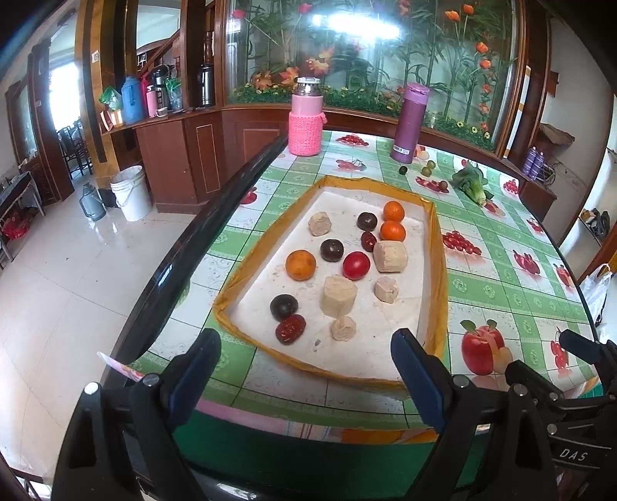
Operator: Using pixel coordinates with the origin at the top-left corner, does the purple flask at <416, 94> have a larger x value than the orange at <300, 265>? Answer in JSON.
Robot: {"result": "yes"}
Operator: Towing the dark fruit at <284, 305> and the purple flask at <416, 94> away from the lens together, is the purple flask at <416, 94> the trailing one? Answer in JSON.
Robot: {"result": "no"}
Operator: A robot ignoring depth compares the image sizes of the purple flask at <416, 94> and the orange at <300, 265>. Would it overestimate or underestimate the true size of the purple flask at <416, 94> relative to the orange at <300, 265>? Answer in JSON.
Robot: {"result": "underestimate"}
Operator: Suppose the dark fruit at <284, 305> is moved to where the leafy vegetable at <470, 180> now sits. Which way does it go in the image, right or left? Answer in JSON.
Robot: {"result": "right"}
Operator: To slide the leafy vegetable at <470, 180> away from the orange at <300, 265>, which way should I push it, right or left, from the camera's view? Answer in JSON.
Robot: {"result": "right"}
